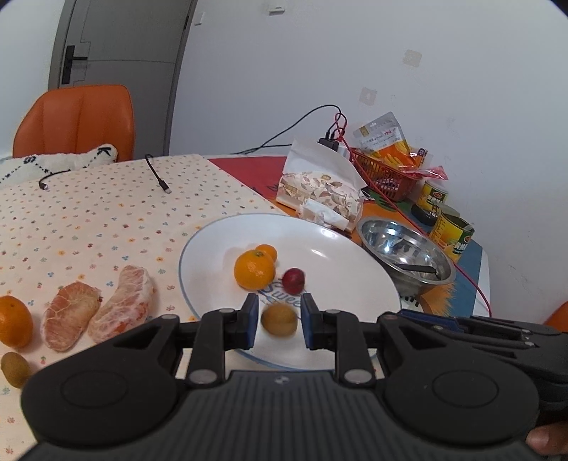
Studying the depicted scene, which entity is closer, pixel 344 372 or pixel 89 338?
pixel 344 372

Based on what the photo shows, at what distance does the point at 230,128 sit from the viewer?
1.209 m

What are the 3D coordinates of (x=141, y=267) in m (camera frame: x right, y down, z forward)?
(-0.129, 0.029, 0.219)

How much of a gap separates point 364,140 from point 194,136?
108.9 centimetres

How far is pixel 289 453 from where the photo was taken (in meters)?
0.037

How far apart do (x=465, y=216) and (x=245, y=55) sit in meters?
1.128

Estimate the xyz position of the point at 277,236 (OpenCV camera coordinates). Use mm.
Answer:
(-4, 0, 307)

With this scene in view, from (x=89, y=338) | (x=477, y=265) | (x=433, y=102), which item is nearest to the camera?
(x=89, y=338)

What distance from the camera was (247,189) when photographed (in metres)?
0.445

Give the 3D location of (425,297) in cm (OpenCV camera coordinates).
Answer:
(19.6, 8.3, 31.4)

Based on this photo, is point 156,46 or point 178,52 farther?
point 178,52

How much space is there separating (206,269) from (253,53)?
45.41 inches

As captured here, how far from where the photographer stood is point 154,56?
1.235 m

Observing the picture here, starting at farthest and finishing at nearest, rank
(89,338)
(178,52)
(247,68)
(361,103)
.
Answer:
(178,52), (247,68), (361,103), (89,338)

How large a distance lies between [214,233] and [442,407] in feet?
0.814

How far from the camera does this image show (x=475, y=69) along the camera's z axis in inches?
18.68

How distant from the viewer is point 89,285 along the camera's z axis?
0.185 metres

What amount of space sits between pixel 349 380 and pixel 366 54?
929mm

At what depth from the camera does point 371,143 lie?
0.711 m

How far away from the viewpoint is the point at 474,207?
597mm

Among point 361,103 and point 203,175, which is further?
point 361,103

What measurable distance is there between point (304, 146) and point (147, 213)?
254mm

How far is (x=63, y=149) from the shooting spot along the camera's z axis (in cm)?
62.1
